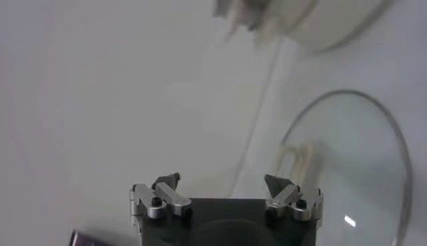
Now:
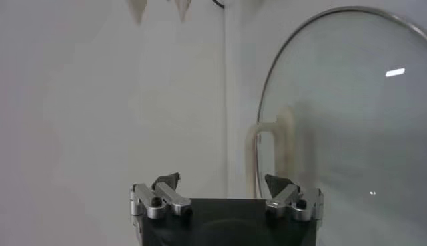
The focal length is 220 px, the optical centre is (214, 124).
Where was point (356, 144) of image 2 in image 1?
[352, 179]
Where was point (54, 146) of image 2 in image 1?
[114, 100]
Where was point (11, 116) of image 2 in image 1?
[90, 67]
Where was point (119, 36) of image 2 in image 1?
[192, 29]
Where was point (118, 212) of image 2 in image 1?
[146, 169]
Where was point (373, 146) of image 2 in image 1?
[361, 183]
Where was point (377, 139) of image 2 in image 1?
[365, 180]
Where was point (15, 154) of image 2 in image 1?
[85, 97]
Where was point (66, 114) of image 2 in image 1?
[131, 79]
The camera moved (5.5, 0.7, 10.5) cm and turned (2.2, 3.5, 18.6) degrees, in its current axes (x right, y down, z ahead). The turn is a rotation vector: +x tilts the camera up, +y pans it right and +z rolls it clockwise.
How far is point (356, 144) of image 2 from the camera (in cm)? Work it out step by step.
In image 1: (352, 179)
Lens distortion: small
Without the rotation = (352, 179) rotated by (-2.2, -3.5, -18.6) degrees = (346, 142)
Shift in x = 346 - 356 = -10 px
Pixels from centre = 346 - 214 = 132 px
Depth = (focal length · move right - pixels from centre · move ahead) / shift = (220 · 5.5 - 132 · 10.5) / (-10) = (1210 - 1386) / (-10) = -176 / (-10) = 17.6 cm
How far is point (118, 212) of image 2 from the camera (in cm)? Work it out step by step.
In image 1: (146, 169)
Lens distortion: small
Without the rotation = (146, 169) rotated by (-2.2, -3.5, -18.6) degrees = (150, 201)
Shift in x = 150 - 118 = 32 px
Pixels from centre = 150 - 214 = -64 px
Depth = (focal length · move right - pixels from centre · move ahead) / shift = (220 · 5.5 - (-64) · 10.5) / 32 = (1210 - (-672)) / 32 = 1882 / 32 = 58.8 cm
